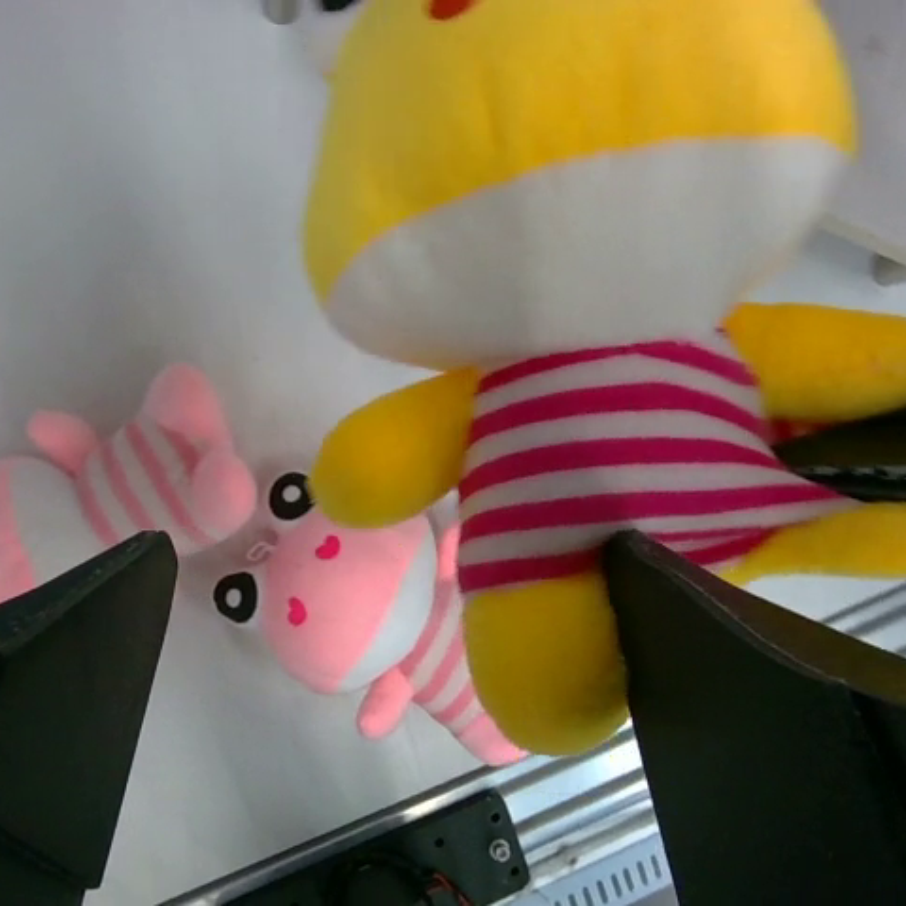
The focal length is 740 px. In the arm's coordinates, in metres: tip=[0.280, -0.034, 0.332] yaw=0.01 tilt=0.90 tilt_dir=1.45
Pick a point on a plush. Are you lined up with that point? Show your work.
Plush: at (559, 187)
Going straight down, the gripper lands at: (371, 540)
Error right in the image ≈ 0.028 m
Error up in the image ≈ 0.066 m
Image right, in the arm's axes = (cos(yaw), sin(yaw)) = (cos(0.01), sin(0.01)) = (1.000, 0.010)
Image up, in the arm's axes = (-sin(yaw), cos(yaw)) = (-0.010, 1.000)
Move = error right × image right + error up × image up = 0.028 × (1.000, 0.010) + 0.066 × (-0.010, 1.000) = (0.027, 0.066) m
Goal = tip + move = (0.280, -0.034) + (0.027, 0.066) = (0.307, 0.032) m
Length of the move = √(0.027² + 0.066²) = 0.071 m
Lined up (within 0.02 m)? 0.071 ≥ 0.02, so no
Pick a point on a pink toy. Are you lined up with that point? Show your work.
Pink toy: at (31, 518)
Going straight down, the gripper lands at: (371, 540)
Error right in the image ≈ -0.142 m
Error up in the image ≈ -0.010 m (as if seen from straight overhead; perspective puts the point's pixel above the landing spot)
Image right, in the arm's axes = (cos(yaw), sin(yaw)) = (cos(0.01), sin(0.01)) = (1.000, 0.010)
Image up, in the arm's axes = (-sin(yaw), cos(yaw)) = (-0.010, 1.000)
Move = error right × image right + error up × image up = -0.142 × (1.000, 0.010) + (-0.010) × (-0.010, 1.000) = (-0.142, -0.011) m
Goal = tip + move = (0.280, -0.034) + (-0.142, -0.011) = (0.138, -0.045) m
Length of the move = √((-0.142)² + (-0.011)²) = 0.142 m
Lined up (within 0.02 m)? 0.142 ≥ 0.02, so no
